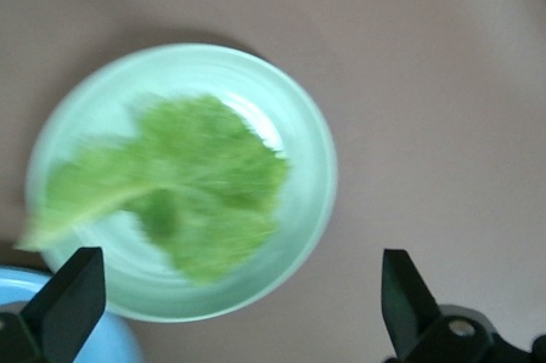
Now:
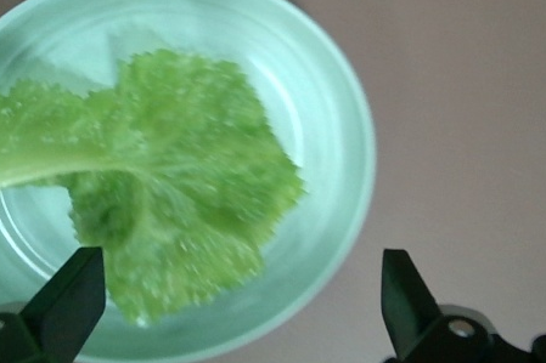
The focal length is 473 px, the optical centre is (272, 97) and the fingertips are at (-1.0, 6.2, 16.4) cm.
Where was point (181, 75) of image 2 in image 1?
[179, 115]
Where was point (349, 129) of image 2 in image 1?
[304, 115]
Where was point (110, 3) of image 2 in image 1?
[117, 85]
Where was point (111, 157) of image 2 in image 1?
[148, 181]
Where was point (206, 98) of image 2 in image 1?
[200, 125]
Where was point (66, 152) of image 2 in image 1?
[120, 186]
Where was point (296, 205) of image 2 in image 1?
[288, 178]
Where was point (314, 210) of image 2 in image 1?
[302, 177]
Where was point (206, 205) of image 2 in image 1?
[222, 195]
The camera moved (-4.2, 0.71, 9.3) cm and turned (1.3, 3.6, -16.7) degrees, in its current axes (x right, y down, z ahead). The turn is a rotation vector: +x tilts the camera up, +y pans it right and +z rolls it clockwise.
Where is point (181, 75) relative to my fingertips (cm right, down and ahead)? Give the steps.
Same point in image 1: (179, 115)
Lens distortion: small
With the camera's turn undone = (179, 115) rotated by (-1.3, -3.6, 16.7) degrees = (145, 94)
Disparity in x = 145 - 181 = -36 px
Pixels from centre = 145 - 272 = -127 px
Depth = (focal length · move right - pixels from centre · move ahead) / disparity = (473 · (-4.2) - (-127) · 9.3) / (-36) = (-1986.6 - (-1181.1)) / (-36) = -805.5 / (-36) = 22.4 cm
Right of the camera = (x - centre x) · depth / focal length = (181 - 272) · 22.4 / 473 = -4.3 cm
Down from the camera = (y - centre y) · depth / focal length = (75 - 97) · 22.4 / 473 = -1.0 cm
Offset = (right, down, depth) - fingertips = (-4.3, -1.0, 22.4) - (-1.0, 6.2, 16.4) = (-3.3, -7.2, 6.0) cm
Between the fingers? no
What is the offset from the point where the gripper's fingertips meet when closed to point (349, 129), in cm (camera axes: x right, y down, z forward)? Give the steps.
Same point in image 1: (304, 115)
Lens distortion: small
With the camera's turn undone = (304, 115) rotated by (-1.3, -3.6, 16.7) degrees = (267, 130)
Disparity in x = 267 - 349 = -82 px
Pixels from centre = 267 - 272 = -5 px
Depth = (focal length · move right - pixels from centre · move ahead) / disparity = (473 · (-4.2) - (-5) · 9.3) / (-82) = (-1986.6 - (-46.5)) / (-82) = -1940.1 / (-82) = 23.7 cm
Right of the camera = (x - centre x) · depth / focal length = (349 - 272) · 23.7 / 473 = 3.9 cm
Down from the camera = (y - centre y) · depth / focal length = (129 - 97) · 23.7 / 473 = 1.6 cm
Offset = (right, down, depth) - fingertips = (3.9, 1.6, 23.7) - (-1.0, 6.2, 16.4) = (4.9, -4.6, 7.3) cm
Between the fingers? no
